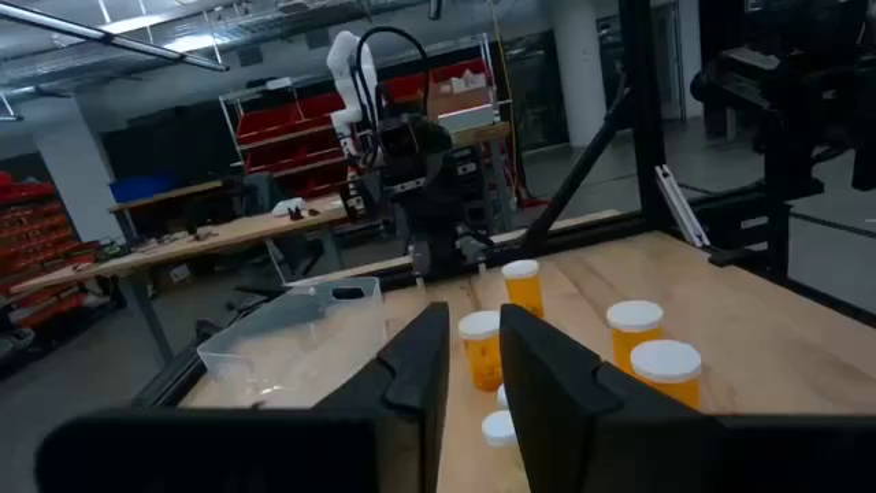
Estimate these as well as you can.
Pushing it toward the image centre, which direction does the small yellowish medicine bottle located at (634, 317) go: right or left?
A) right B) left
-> B
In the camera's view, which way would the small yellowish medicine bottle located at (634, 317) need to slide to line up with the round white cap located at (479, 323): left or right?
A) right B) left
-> B
